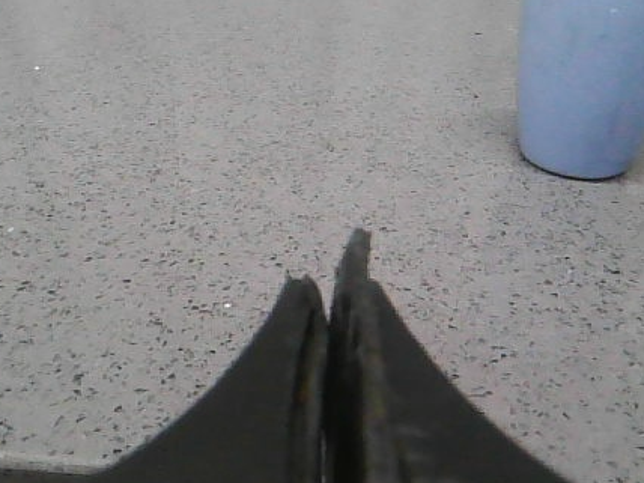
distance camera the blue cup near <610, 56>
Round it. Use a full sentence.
From the lens, the blue cup near <610, 56> is about 31 cm away.
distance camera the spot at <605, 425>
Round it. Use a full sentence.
From the lens, the spot at <605, 425> is about 22 cm away.
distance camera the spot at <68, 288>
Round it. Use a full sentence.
From the lens, the spot at <68, 288> is about 26 cm away.
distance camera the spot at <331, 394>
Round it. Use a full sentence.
From the lens, the spot at <331, 394> is about 11 cm away.
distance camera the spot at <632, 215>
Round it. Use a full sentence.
From the lens, the spot at <632, 215> is about 33 cm away.
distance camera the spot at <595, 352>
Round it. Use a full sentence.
From the lens, the spot at <595, 352> is about 24 cm away.
